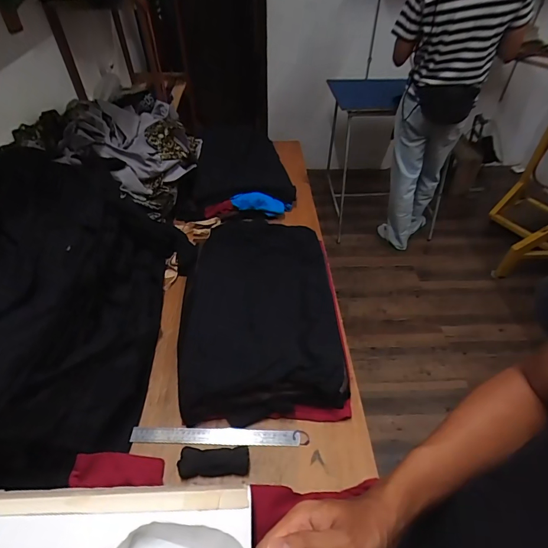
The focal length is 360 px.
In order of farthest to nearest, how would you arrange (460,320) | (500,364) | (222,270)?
(460,320) > (500,364) > (222,270)

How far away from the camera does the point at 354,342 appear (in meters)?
1.823

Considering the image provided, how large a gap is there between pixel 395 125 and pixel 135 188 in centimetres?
165.9

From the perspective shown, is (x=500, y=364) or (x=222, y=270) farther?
(x=500, y=364)

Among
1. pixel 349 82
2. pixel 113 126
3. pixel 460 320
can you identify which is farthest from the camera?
pixel 349 82

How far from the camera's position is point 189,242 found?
1.085 meters

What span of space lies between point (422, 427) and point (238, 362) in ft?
3.767

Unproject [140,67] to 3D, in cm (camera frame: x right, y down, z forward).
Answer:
(-72.8, -112.3, 198.4)

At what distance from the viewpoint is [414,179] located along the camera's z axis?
6.674 ft

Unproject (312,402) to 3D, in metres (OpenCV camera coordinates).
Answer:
(0.079, 0.262, 0.743)

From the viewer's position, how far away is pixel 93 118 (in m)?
1.096

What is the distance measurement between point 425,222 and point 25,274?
2337 mm

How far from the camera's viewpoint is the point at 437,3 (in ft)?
5.077

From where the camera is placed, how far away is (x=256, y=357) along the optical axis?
2.424 feet

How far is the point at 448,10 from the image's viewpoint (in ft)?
4.995

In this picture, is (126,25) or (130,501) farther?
(126,25)

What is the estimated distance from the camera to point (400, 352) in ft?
5.906

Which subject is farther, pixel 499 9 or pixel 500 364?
pixel 500 364

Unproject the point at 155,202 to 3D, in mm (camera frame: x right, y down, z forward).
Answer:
(-345, -209, 1062)

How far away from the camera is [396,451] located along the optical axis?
1.443m

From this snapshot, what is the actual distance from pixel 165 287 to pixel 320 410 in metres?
0.512

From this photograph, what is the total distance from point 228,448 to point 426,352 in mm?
1390

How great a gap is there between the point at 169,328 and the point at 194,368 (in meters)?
0.204
